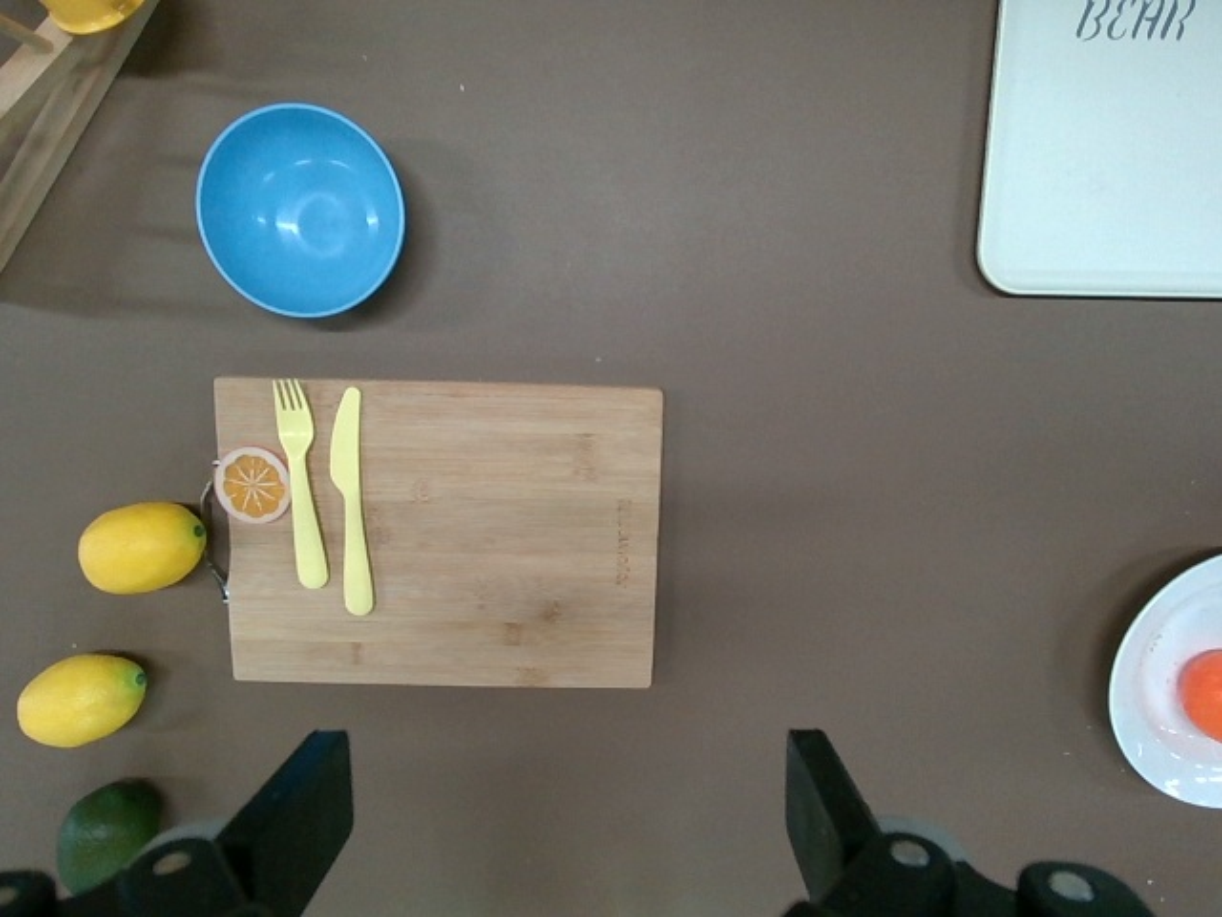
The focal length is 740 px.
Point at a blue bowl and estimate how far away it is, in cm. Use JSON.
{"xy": [298, 195], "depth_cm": 52.1}
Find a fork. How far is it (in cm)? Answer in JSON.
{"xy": [294, 421], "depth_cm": 54.0}
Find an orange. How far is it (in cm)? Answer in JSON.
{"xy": [252, 476], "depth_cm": 54.8}
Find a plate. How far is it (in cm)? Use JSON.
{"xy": [1177, 625], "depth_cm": 59.4}
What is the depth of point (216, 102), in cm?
51.9
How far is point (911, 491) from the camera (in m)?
0.579
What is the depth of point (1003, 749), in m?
0.618
